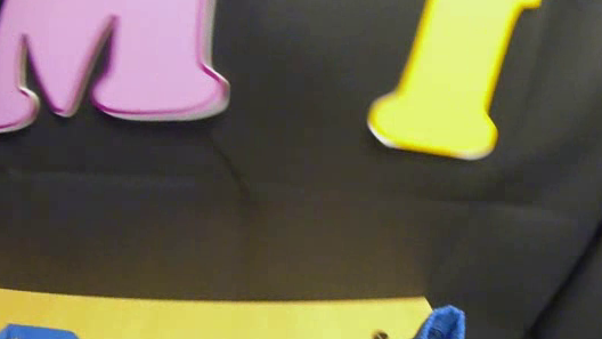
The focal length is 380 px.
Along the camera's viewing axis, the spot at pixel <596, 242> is 48.8 cm out.
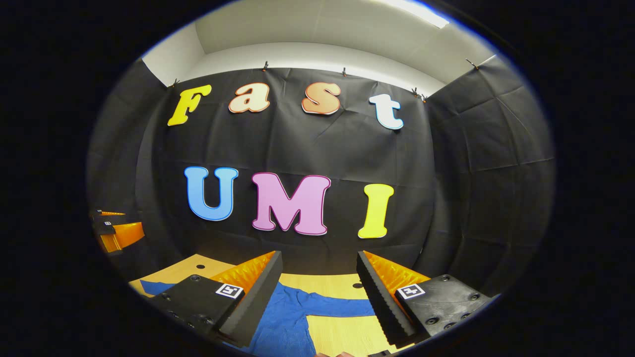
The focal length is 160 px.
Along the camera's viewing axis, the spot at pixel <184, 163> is 63.6 cm out.
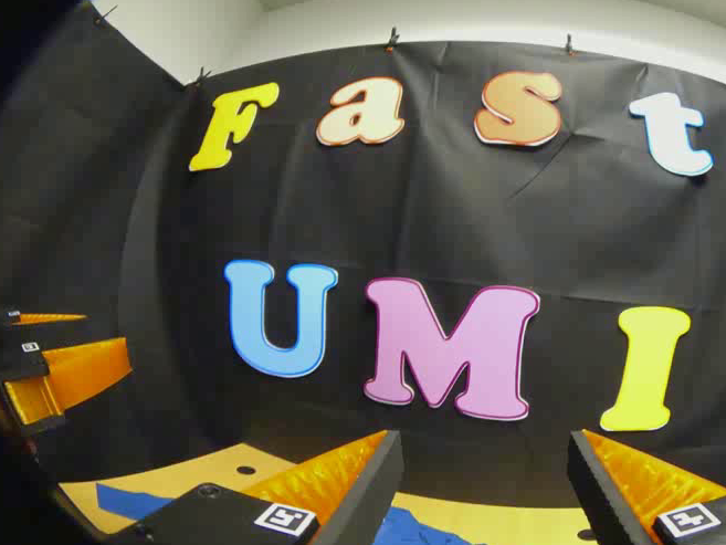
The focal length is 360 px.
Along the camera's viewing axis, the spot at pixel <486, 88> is 73.7 cm out.
